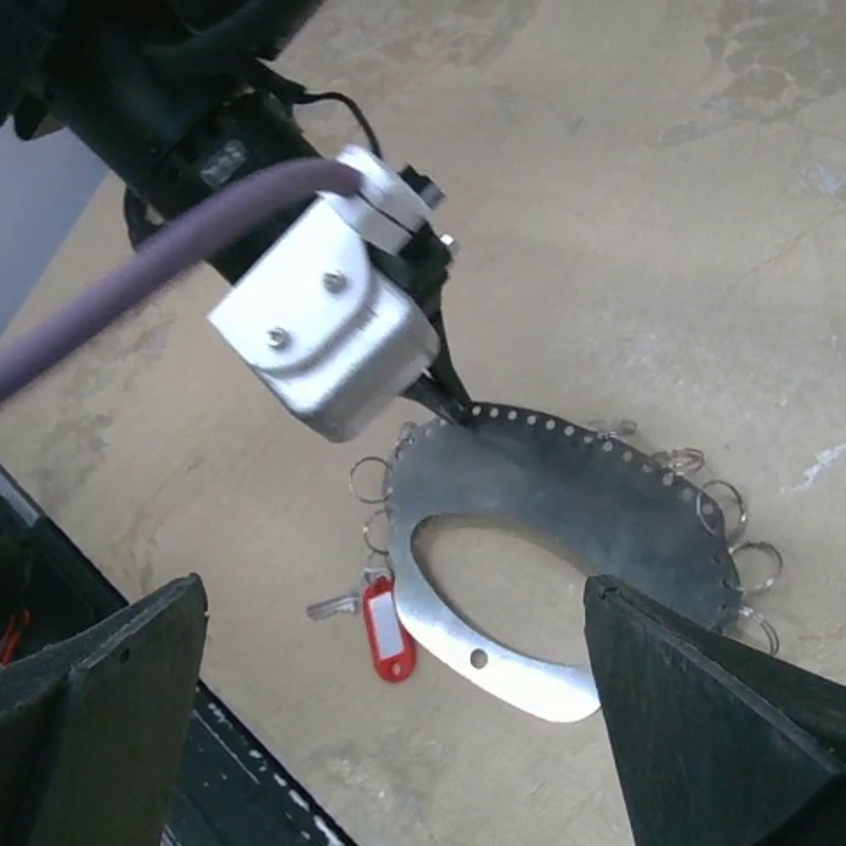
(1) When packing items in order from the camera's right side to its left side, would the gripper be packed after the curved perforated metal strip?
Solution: yes
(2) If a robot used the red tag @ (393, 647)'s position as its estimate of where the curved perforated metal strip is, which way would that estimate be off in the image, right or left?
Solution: left
